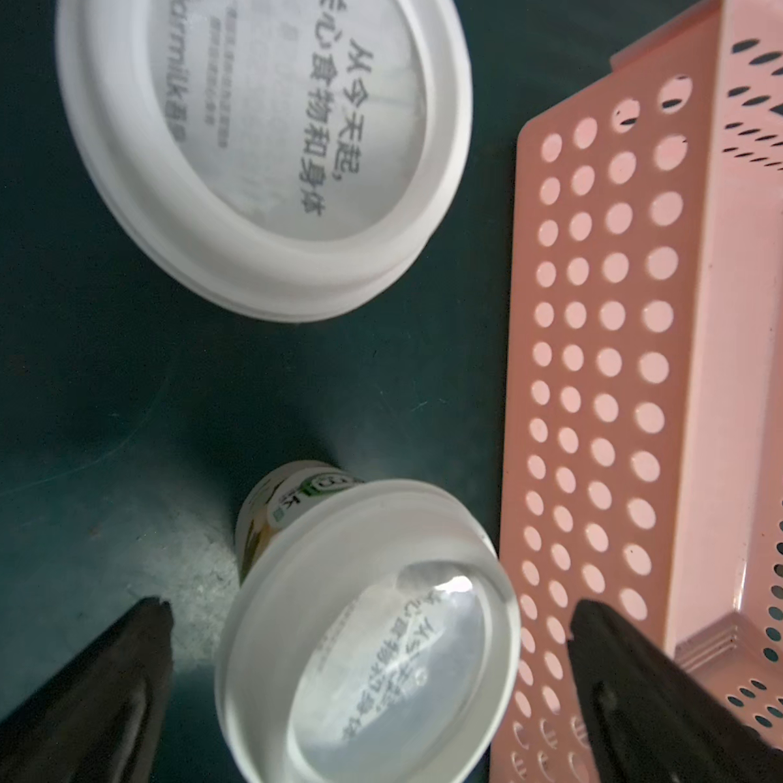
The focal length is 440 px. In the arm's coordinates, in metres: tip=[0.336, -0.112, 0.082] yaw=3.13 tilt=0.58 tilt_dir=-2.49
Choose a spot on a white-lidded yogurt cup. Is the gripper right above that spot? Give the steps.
White-lidded yogurt cup: at (368, 656)
Where the gripper would land: (374, 627)
Gap right in the image ≈ -0.003 m
Gap up in the image ≈ -0.002 m
Image right, in the arm's axes = (cos(yaw), sin(yaw)) = (cos(3.13), sin(3.13)) = (-1.000, 0.012)
Image up, in the arm's axes = (-sin(yaw), cos(yaw)) = (-0.012, -1.000)
Move = gap right × image right + gap up × image up = -0.003 × (-1.000, 0.012) + (-0.002) × (-0.012, -1.000) = (0.003, 0.002) m
Target = tip + move = (0.336, -0.112) + (0.003, 0.002) = (0.339, -0.110) m
Distance to move = √(0.003² + 0.002²) = 0.004 m
Lined up (within 0.02 m)? 0.004 < 0.02, so yes
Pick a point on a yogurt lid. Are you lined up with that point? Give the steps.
Yogurt lid: at (273, 123)
Where the gripper would land: (374, 627)
Gap right in the image ≈ -0.017 m
Gap up in the image ≈ 0.095 m
Image right, in the arm's axes = (cos(yaw), sin(yaw)) = (cos(3.13), sin(3.13)) = (-1.000, 0.012)
Image up, in the arm's axes = (-sin(yaw), cos(yaw)) = (-0.012, -1.000)
Move = gap right × image right + gap up × image up = -0.017 × (-1.000, 0.012) + 0.095 × (-0.012, -1.000) = (0.016, -0.095) m
Target = tip + move = (0.336, -0.112) + (0.016, -0.095) = (0.352, -0.207) m
Distance to move = √(0.016² + (-0.095)²) = 0.096 m
Lined up (within 0.02 m)? 0.096 ≥ 0.02, so no
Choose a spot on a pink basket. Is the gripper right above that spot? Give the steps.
Pink basket: at (752, 262)
Where the gripper would land: (374, 627)
Gap right in the image ≈ 0.293 m
Gap up in the image ≈ 0.092 m
Image right, in the arm's axes = (cos(yaw), sin(yaw)) = (cos(3.13), sin(3.13)) = (-1.000, 0.012)
Image up, in the arm's axes = (-sin(yaw), cos(yaw)) = (-0.012, -1.000)
Move = gap right × image right + gap up × image up = 0.293 × (-1.000, 0.012) + 0.092 × (-0.012, -1.000) = (-0.294, -0.088) m
Target = tip + move = (0.336, -0.112) + (-0.294, -0.088) = (0.042, -0.200) m
Distance to move = √((-0.294)² + (-0.088)²) = 0.307 m
Lined up (within 0.02 m)? 0.307 ≥ 0.02, so no
